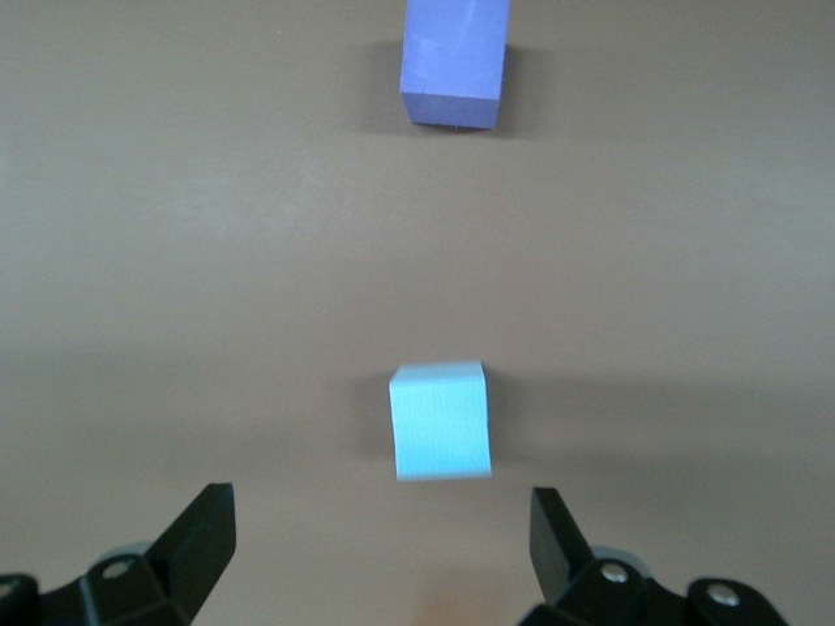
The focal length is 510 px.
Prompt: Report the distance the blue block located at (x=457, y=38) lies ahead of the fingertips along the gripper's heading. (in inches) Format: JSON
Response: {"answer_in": 6.1}

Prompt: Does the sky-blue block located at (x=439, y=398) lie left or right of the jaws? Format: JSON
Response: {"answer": "right"}

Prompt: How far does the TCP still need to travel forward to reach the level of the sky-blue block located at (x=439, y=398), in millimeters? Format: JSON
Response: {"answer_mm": 141}

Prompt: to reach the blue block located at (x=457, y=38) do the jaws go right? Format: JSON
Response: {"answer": true}

